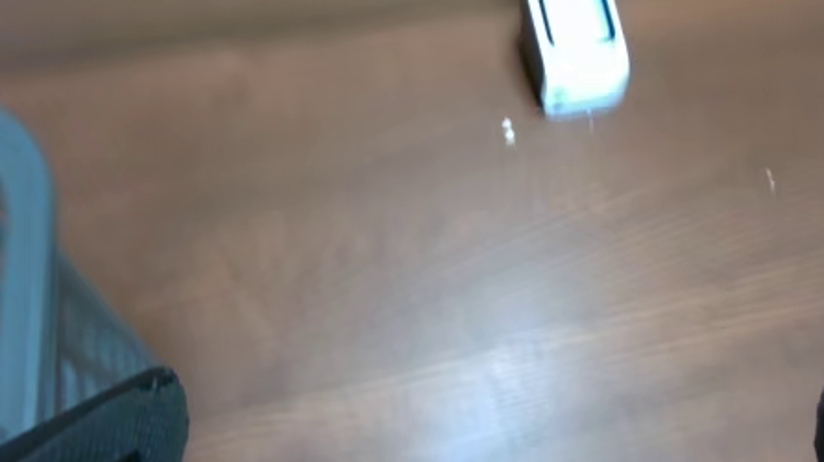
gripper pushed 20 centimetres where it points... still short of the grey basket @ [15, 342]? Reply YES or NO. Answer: NO
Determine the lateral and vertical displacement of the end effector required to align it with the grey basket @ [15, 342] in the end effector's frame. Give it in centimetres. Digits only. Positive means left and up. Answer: [17.1, -7.1]
